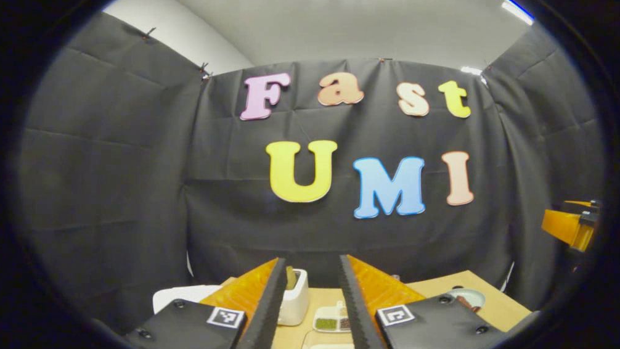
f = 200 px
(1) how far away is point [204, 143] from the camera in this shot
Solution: 40.3 inches.
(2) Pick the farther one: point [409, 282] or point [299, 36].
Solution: Point [299, 36].
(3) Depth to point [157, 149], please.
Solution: 32.3 inches.
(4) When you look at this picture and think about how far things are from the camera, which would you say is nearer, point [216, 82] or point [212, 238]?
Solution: Point [212, 238].
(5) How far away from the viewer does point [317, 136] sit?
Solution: 38.5 inches.
